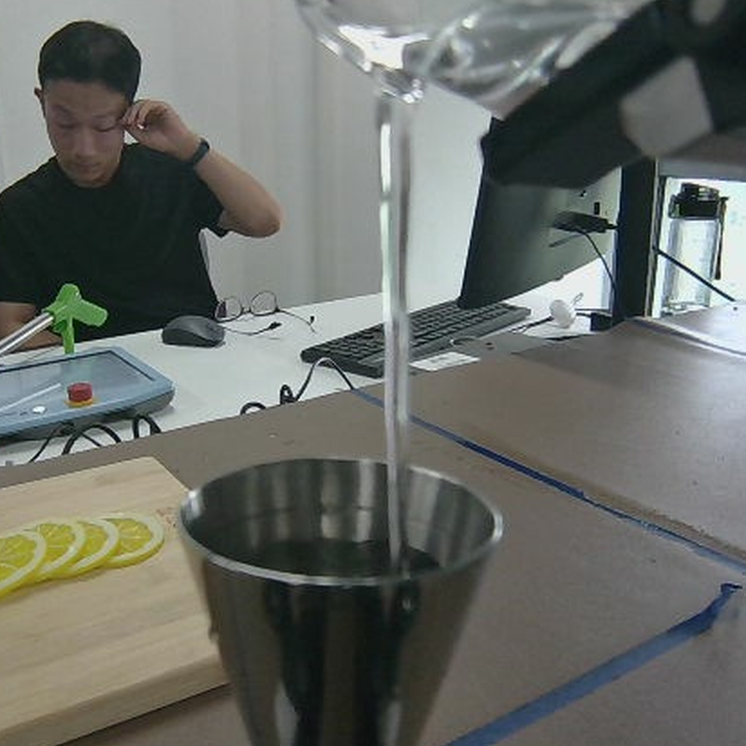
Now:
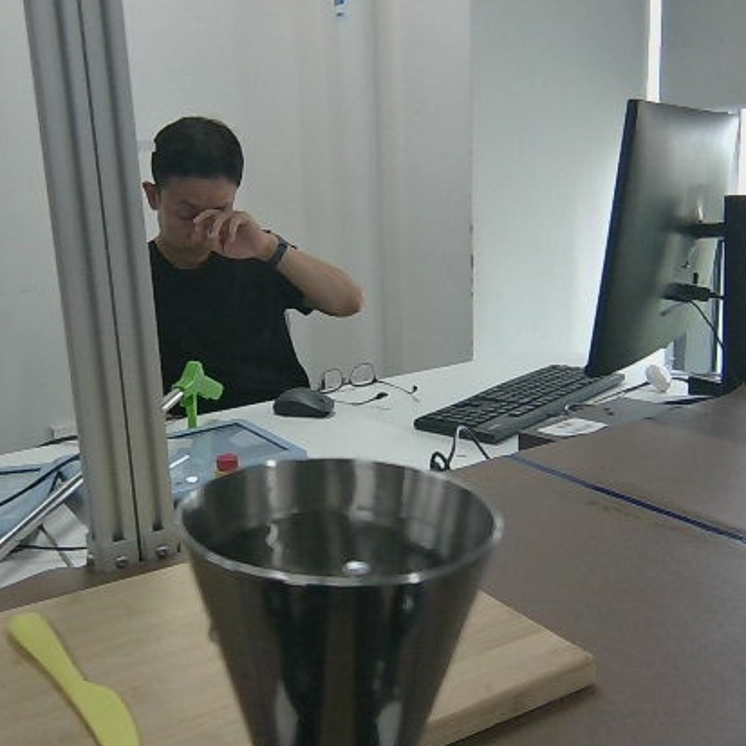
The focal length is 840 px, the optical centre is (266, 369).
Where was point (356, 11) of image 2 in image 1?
out of view
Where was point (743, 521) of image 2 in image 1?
[567, 466]
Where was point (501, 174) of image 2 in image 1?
[437, 95]
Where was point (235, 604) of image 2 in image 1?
on the gripper
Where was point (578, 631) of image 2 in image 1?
hidden
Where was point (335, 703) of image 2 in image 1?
on the gripper
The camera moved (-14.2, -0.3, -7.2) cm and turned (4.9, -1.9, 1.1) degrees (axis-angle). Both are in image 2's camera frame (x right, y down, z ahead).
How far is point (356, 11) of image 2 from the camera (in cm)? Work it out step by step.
In image 1: out of view, so can't triangulate
Depth by eye ≈ 264.1 cm
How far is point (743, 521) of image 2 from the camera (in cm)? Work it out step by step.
In image 1: (567, 466)
Lens distortion: small
With the camera's turn undone = (567, 466) rotated by (-4.9, 1.9, -1.1) degrees = (606, 535)
Shift in x = 606 - 743 = -137 px
Pixels from centre = 606 - 266 = 340 px
Depth = (focal length × move right - pixels from centre × move ahead) / shift = (840 × (-14.2) - 340 × (-7.2)) / (-137) = (-11928 - (-2448)) / (-137) = -9480 / (-137) = 69.2 cm
